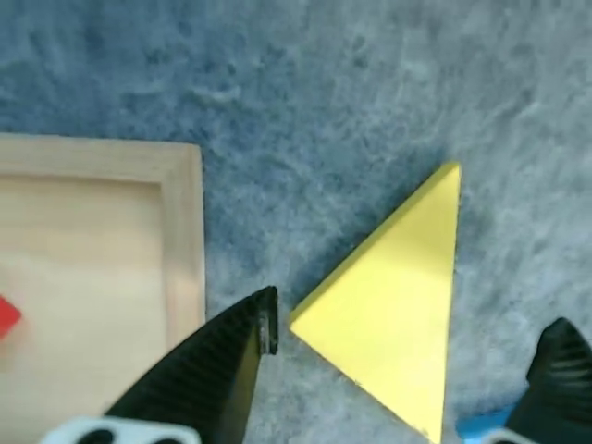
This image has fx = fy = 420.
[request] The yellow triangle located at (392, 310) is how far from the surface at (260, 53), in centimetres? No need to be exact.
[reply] Approximately 8 centimetres
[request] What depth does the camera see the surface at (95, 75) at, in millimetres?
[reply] Approximately 114 millimetres
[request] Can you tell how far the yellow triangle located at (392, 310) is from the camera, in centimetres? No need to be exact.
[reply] Approximately 13 centimetres
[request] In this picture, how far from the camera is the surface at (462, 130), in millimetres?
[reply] Approximately 117 millimetres
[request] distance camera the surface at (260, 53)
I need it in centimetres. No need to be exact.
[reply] Approximately 11 centimetres
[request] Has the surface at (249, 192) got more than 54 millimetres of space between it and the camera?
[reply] Yes
